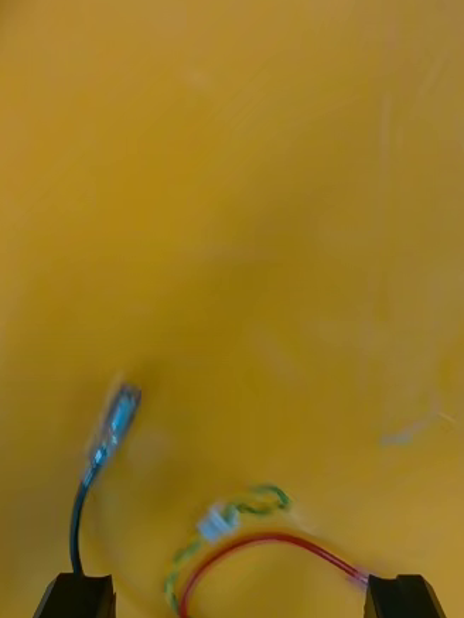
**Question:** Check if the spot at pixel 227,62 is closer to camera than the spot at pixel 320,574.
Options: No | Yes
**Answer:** Yes

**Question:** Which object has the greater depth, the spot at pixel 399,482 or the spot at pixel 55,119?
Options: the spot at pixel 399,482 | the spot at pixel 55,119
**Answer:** the spot at pixel 399,482

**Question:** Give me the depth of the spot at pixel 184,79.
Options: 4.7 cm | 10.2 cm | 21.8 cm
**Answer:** 10.2 cm

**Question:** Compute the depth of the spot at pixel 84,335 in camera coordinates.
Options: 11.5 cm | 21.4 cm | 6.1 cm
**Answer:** 11.5 cm

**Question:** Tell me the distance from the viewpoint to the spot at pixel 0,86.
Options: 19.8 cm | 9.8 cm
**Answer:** 9.8 cm

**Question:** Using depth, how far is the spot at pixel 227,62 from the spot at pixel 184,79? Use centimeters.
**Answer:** 0.8 cm

